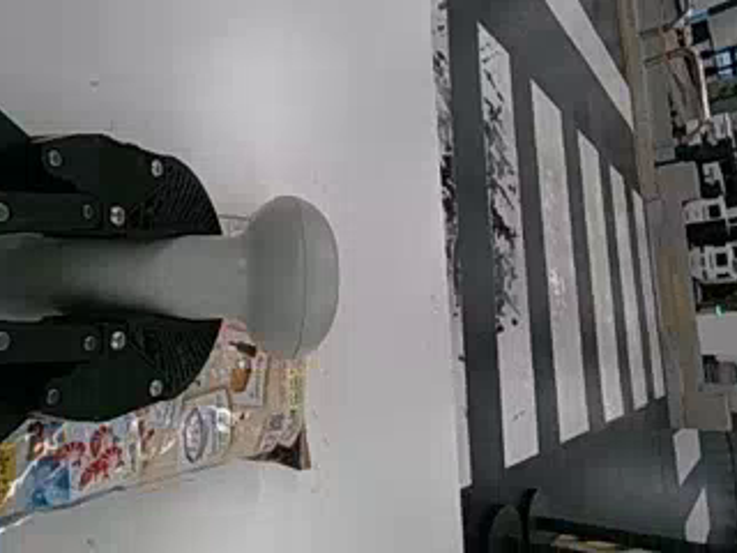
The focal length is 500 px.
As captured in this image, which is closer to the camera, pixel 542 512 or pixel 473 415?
pixel 473 415

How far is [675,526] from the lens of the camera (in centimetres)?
507.9

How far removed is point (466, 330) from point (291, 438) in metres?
1.882

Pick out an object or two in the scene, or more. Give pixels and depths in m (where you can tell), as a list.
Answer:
- bag (155, 443): 0.248 m
- scanner (293, 277)

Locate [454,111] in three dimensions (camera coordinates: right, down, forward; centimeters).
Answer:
(39.8, -76.1, 230.0)

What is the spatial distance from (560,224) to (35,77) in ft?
11.086

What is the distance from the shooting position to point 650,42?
626.5cm

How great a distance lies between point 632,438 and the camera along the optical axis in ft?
13.470

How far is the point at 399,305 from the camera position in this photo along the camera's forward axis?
49.8 cm

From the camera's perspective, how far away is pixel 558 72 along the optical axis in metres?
3.708

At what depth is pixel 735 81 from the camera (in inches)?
486.44

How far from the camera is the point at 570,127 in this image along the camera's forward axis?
3748mm

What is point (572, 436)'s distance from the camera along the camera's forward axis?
2.986 m

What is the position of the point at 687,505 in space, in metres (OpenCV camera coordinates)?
(3.669, 2.642, 5.675)

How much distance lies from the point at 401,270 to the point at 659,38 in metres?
7.427

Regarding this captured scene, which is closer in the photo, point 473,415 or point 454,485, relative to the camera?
point 454,485

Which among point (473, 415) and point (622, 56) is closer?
point (473, 415)

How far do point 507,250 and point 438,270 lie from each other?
212.3cm
